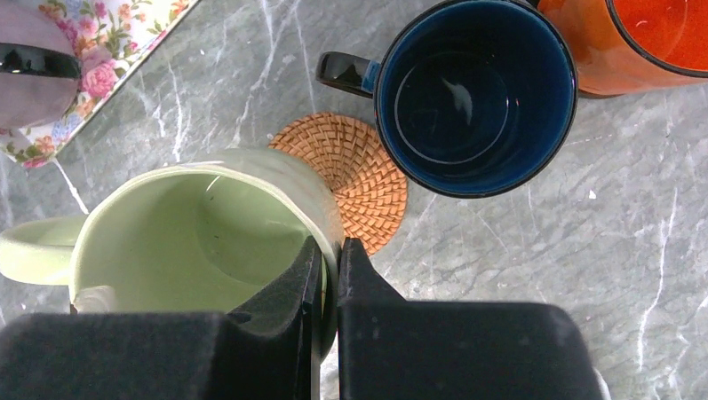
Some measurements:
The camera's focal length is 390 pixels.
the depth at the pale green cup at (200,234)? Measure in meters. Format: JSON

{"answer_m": 0.191}

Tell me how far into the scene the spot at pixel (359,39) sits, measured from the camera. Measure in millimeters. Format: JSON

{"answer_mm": 255}

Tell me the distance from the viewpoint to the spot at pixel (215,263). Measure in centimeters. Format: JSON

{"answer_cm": 19.3}

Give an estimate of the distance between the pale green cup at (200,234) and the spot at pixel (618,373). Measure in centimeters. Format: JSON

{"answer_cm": 30.3}

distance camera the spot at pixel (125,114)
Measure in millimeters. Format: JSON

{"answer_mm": 282}

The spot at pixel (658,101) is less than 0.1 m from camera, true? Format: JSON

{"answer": false}

